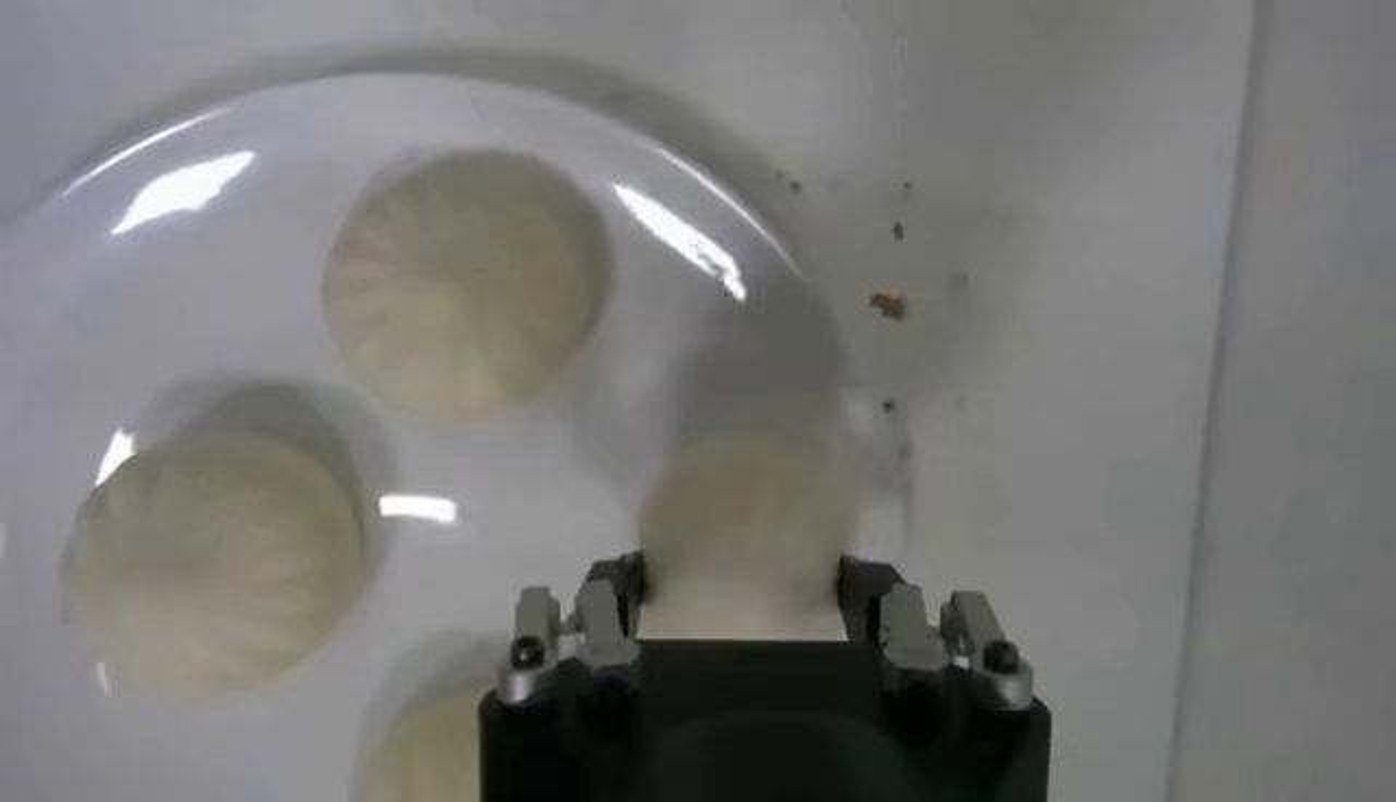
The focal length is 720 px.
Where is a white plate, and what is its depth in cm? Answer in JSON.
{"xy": [162, 327], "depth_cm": 22.5}
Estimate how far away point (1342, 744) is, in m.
0.328
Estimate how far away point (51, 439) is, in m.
0.220
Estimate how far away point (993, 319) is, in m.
0.289
